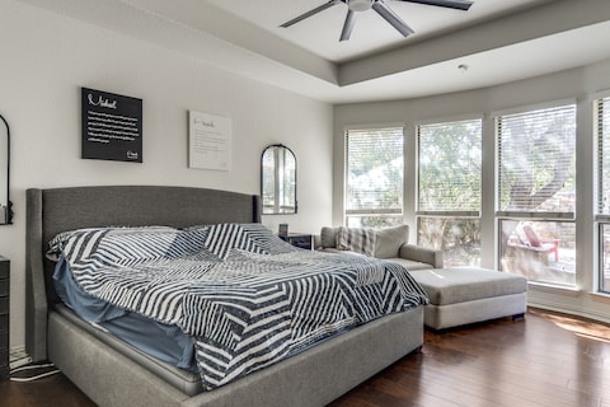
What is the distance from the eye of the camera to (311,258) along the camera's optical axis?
294 centimetres

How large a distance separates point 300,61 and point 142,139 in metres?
1.81

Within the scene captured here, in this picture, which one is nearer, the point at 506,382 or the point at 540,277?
the point at 506,382

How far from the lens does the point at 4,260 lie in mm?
2526

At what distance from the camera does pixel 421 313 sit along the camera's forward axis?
113 inches

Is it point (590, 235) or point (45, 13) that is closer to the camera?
point (45, 13)

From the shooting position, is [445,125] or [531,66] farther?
[445,125]

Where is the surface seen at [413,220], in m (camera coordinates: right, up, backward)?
(1.48, -0.24, -5.15)

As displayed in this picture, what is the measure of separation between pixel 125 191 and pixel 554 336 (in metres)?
3.95

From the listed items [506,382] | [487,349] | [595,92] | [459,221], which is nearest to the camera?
[506,382]

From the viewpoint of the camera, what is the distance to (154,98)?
12.0ft

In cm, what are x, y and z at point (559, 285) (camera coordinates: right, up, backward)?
(280, -90, -407)

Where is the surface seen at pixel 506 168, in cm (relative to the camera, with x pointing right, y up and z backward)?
(242, 42, -450)

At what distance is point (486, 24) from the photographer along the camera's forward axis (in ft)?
11.4

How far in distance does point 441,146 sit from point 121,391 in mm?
4413

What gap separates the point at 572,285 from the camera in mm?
3992

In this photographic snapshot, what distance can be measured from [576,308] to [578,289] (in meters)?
0.21

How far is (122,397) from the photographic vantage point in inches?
72.5

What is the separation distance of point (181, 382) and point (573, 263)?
416 centimetres

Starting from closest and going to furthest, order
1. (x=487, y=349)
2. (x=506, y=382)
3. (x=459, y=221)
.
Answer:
(x=506, y=382) < (x=487, y=349) < (x=459, y=221)

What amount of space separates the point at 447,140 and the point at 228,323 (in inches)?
164

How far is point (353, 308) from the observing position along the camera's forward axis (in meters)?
2.33

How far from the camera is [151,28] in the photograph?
3.22 m
